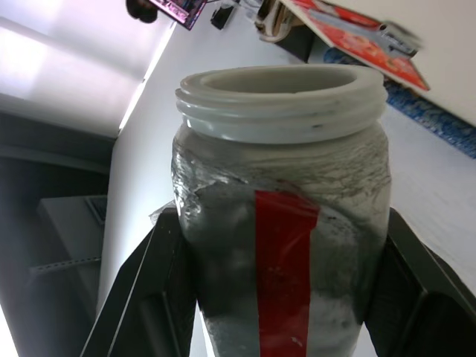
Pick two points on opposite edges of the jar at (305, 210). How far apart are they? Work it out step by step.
True span ≈ 4.7 cm
Opposite edges: (178, 210), (388, 210)
Span in the image = 388 − 178 = 210 px
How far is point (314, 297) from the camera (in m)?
0.064
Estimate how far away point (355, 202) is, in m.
0.058
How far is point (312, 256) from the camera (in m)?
0.059
